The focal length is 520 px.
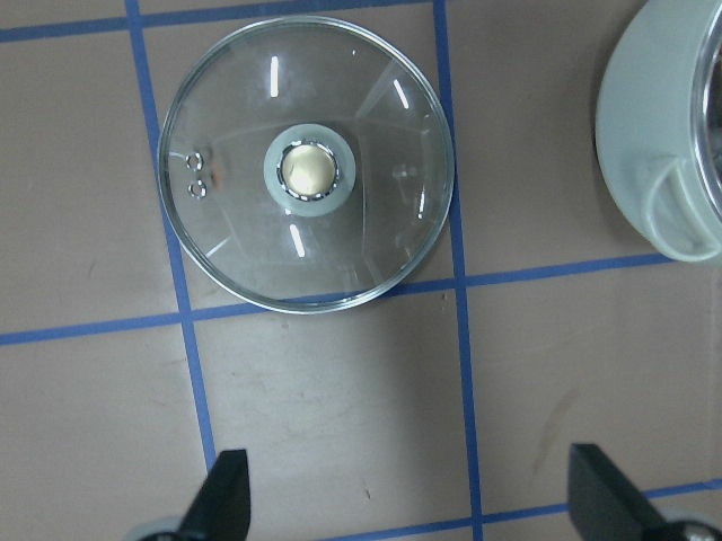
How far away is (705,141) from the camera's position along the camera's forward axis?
0.32m

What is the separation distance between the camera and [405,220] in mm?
446

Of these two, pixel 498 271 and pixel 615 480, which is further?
pixel 498 271

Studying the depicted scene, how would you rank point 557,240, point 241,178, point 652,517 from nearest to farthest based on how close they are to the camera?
point 652,517, point 241,178, point 557,240

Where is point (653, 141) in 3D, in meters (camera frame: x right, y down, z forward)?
(0.192, -0.086, 0.347)

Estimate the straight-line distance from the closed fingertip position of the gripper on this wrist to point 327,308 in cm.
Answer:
29.5

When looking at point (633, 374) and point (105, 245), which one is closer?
point (105, 245)

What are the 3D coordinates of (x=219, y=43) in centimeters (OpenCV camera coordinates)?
(-11.4, -17.6, 40.5)

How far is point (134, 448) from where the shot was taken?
465 mm

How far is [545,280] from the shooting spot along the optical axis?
466 millimetres

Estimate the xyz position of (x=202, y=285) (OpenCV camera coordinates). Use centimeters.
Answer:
(-13.9, 1.4, 44.4)

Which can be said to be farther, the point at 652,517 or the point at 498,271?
the point at 498,271

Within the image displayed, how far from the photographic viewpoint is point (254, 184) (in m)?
0.43

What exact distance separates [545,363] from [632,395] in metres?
0.09

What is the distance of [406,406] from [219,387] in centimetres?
16.9

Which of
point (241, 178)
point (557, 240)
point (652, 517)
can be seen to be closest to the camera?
point (652, 517)

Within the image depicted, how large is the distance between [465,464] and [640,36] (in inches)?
15.14

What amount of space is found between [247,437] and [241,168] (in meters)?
0.24

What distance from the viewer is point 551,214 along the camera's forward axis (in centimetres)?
45.6

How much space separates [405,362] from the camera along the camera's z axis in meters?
0.47

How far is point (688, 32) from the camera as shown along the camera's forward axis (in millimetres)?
320

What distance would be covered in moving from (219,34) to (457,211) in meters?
0.24

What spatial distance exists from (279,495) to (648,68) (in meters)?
0.46

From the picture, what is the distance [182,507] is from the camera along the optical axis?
1.572 feet

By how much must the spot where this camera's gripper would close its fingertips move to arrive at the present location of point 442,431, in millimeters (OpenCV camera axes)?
(59, 92, 324)

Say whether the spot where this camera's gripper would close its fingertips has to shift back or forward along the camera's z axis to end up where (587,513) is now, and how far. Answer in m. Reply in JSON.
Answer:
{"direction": "back", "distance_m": 0.028}

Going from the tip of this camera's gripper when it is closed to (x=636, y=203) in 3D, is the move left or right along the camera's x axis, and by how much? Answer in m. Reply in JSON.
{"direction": "right", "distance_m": 0.182}
